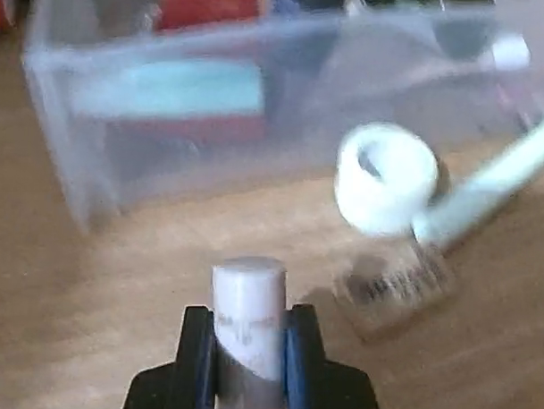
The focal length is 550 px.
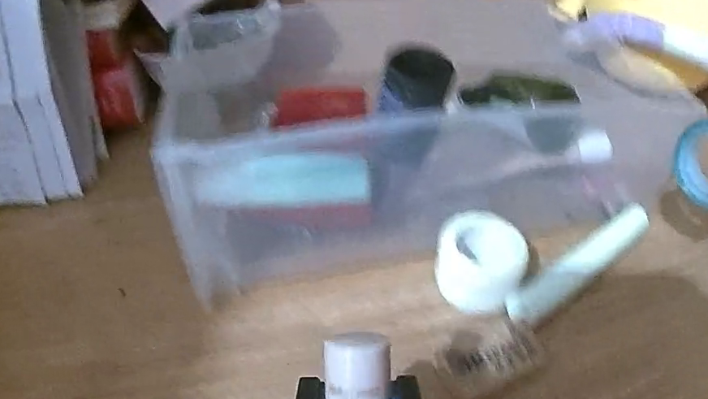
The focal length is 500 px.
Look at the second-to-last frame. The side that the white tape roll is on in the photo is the right.
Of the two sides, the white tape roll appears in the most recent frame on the right.
